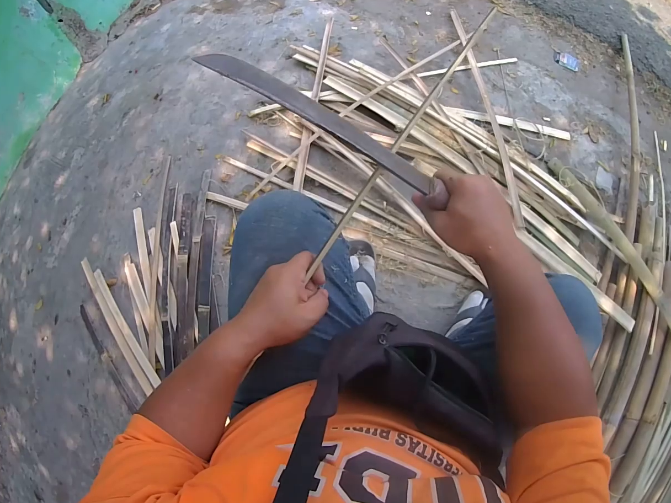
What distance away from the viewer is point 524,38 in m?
0.97

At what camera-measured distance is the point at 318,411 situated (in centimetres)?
25.3

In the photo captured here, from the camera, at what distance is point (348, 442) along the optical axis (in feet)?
0.92

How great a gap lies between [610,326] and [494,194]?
2.323 ft

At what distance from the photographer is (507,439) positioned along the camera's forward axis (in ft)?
1.03

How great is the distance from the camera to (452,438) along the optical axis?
0.29m

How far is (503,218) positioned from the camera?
0.35 meters

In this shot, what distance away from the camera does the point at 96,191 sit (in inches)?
36.15

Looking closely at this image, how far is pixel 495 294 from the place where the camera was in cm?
33.2

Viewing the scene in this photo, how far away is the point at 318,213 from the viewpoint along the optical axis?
0.46 m

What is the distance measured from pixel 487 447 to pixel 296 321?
25.2cm

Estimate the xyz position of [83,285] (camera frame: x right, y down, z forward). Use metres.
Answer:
(-0.772, 0.107, 0.824)

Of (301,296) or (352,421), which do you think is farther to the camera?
(301,296)

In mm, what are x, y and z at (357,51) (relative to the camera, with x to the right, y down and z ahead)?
(74, -687, 1022)

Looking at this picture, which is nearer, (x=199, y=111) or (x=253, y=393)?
(x=253, y=393)

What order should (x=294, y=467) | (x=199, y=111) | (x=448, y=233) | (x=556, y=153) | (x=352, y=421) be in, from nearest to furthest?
(x=294, y=467), (x=352, y=421), (x=448, y=233), (x=556, y=153), (x=199, y=111)

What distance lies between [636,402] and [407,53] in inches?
51.40

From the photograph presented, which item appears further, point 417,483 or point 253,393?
point 253,393

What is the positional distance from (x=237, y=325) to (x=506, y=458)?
0.35 m

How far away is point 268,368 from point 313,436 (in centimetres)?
20.6

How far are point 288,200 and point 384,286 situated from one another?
1.418 feet

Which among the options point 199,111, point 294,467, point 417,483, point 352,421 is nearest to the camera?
point 294,467

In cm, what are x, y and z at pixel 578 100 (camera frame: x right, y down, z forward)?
(87.0, -53.9, 89.5)
